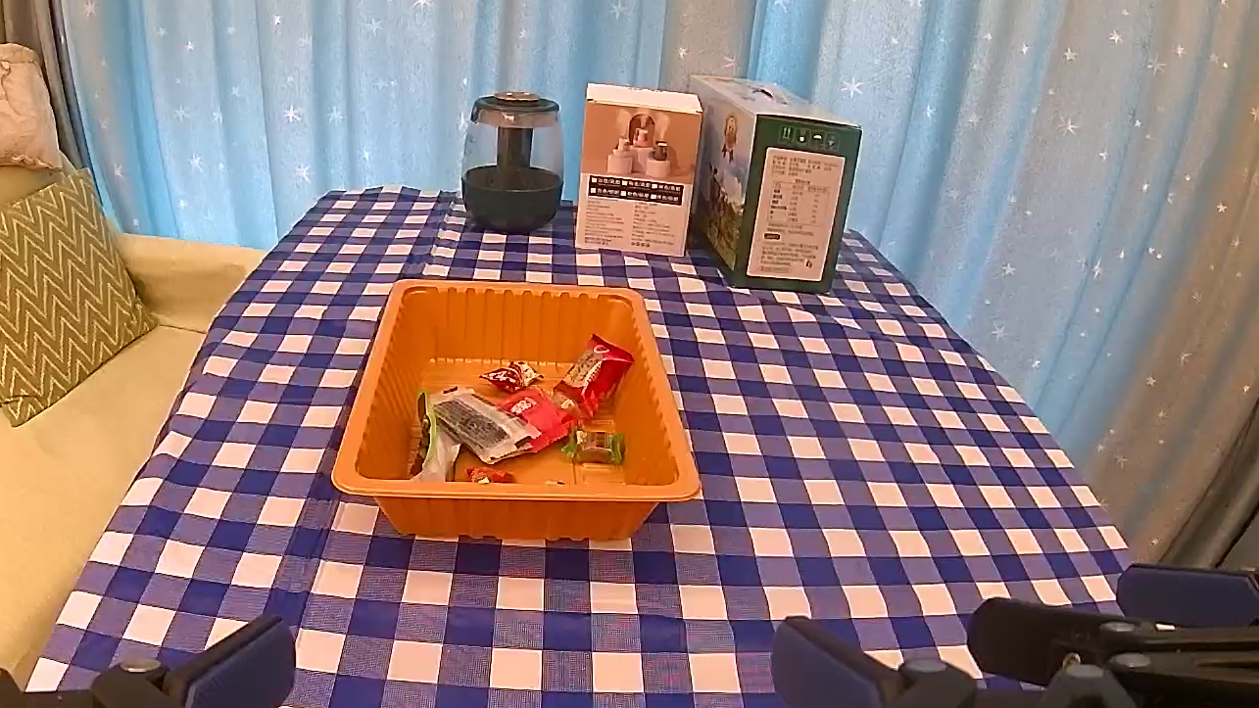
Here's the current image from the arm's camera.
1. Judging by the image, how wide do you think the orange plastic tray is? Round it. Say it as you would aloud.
Twenty-one centimetres.
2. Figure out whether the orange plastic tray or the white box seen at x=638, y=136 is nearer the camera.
The orange plastic tray.
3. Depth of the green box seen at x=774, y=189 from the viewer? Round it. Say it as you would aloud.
Seventy-two centimetres.
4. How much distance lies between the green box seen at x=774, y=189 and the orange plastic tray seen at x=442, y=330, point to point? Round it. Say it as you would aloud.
Thirty-nine centimetres.
